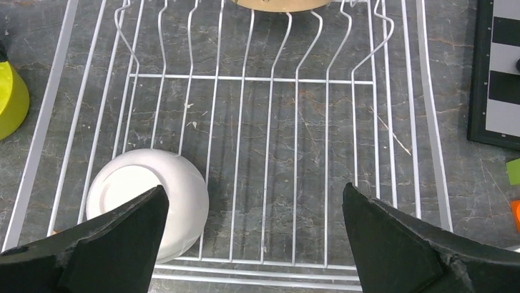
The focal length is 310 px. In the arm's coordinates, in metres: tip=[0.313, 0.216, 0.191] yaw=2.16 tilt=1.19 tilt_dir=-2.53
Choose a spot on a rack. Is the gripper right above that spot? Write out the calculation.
Rack: pixel (277, 246)
Going straight down, the gripper lands at: (263, 225)
Error right in the picture ≈ 0.015 m
Error up in the picture ≈ -0.021 m
Picture right, in the arm's axes = (cos(yaw), sin(yaw)) = (cos(2.16), sin(2.16)) = (-0.556, 0.831)
Picture up, in the arm's axes = (-sin(yaw), cos(yaw)) = (-0.831, -0.556)
Move = error right * picture right + error up * picture up = 0.015 * (-0.556, 0.831) + (-0.021) * (-0.831, -0.556) = (0.009, 0.024) m
Target = tip + move = (0.313, 0.216) + (0.009, 0.024) = (0.322, 0.240) m
Length of the move = sqrt(0.009^2 + 0.024^2) = 0.026 m
Lined up (within 0.02 m)? 0.026 >= 0.02, so no
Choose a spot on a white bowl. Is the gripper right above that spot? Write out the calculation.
White bowl: pixel (144, 167)
Going straight down, the gripper lands at: (263, 225)
Error right in the picture ≈ -0.097 m
Error up in the picture ≈ 0.041 m
Picture right, in the arm's axes = (cos(yaw), sin(yaw)) = (cos(2.16), sin(2.16)) = (-0.556, 0.831)
Picture up, in the arm's axes = (-sin(yaw), cos(yaw)) = (-0.831, -0.556)
Move = error right * picture right + error up * picture up = -0.097 * (-0.556, 0.831) + 0.041 * (-0.831, -0.556) = (0.020, -0.103) m
Target = tip + move = (0.313, 0.216) + (0.020, -0.103) = (0.333, 0.113) m
Length of the move = sqrt(0.020^2 + (-0.103)^2) = 0.105 m
Lined up (within 0.02 m)? 0.105 >= 0.02, so no
